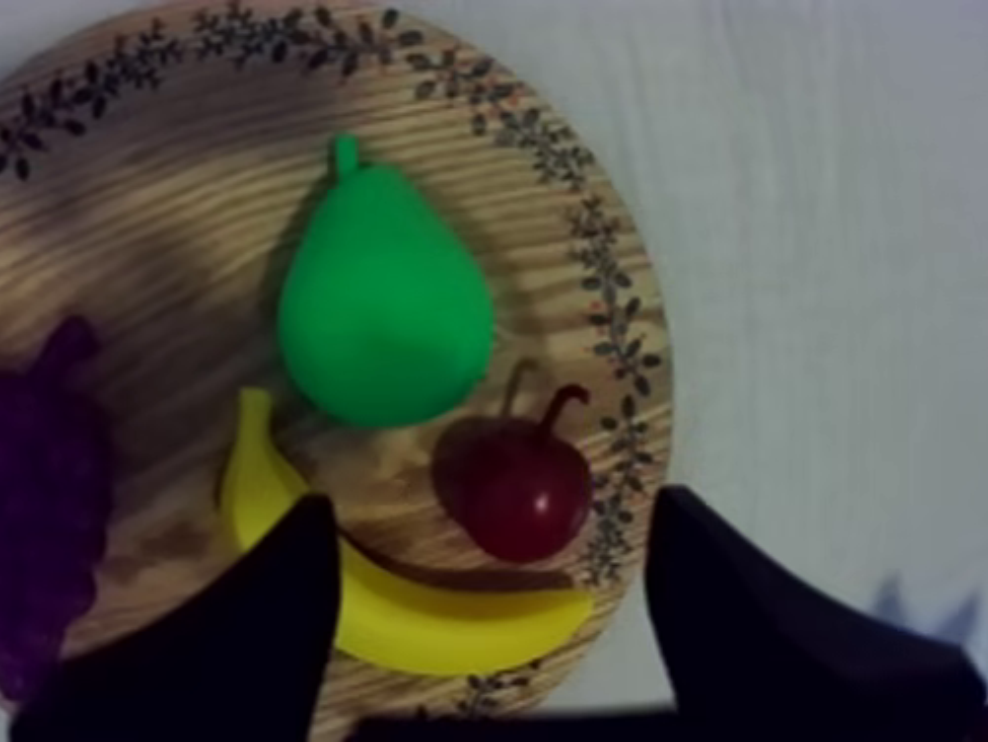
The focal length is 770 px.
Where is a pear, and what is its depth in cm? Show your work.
Position in the image: (385, 316)
Edge pixels: (349, 423), (428, 206)
Span in the image = sqrt((428 - 349)^2 + (423 - 206)^2) = 231 px
Physical span ≈ 7.5 cm
Depth = focal length * physical span / span in the image = 770 * 7.5 / 231 = 25.0 cm
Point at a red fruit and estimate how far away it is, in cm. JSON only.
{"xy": [515, 484], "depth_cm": 27.1}
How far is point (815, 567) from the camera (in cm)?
37.7
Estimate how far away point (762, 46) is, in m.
0.325
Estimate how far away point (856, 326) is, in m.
0.362
